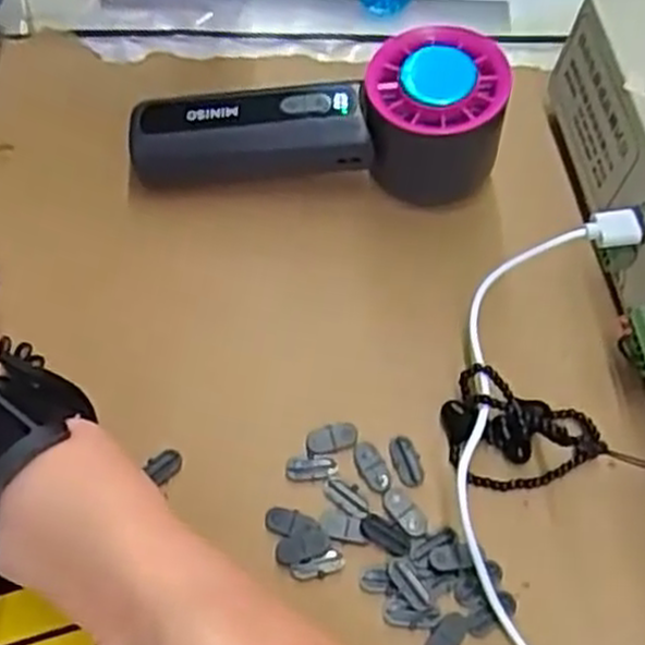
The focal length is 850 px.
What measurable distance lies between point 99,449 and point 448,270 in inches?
7.71

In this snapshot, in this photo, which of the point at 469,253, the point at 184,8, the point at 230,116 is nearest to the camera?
the point at 230,116

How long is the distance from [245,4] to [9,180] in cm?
14.9

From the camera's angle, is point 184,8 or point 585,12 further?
point 184,8

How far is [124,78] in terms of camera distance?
1.328 feet

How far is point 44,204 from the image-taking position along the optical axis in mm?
389

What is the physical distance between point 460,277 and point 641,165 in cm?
9.3

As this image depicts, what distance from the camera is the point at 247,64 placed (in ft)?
1.374

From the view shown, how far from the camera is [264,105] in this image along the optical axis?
0.353 metres

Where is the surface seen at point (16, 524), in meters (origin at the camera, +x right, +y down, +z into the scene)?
(-0.090, 0.060, 0.244)

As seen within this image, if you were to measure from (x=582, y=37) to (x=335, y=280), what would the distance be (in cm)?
14.8

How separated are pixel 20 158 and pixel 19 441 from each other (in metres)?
0.183

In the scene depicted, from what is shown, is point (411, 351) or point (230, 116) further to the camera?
point (411, 351)

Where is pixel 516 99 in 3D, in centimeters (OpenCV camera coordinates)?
(9.4, -10.8, 42.0)

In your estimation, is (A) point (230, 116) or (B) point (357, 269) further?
(B) point (357, 269)

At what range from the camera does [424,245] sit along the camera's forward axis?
0.387m

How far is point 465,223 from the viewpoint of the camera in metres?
0.382

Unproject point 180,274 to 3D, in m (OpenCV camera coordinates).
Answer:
(-0.067, -0.023, 0.394)

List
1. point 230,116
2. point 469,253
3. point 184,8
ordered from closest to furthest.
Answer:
point 230,116, point 469,253, point 184,8

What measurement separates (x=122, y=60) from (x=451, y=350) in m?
0.214

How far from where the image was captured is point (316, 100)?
0.351 m

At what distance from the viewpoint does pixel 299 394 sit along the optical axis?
0.417 metres

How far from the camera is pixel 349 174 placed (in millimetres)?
370
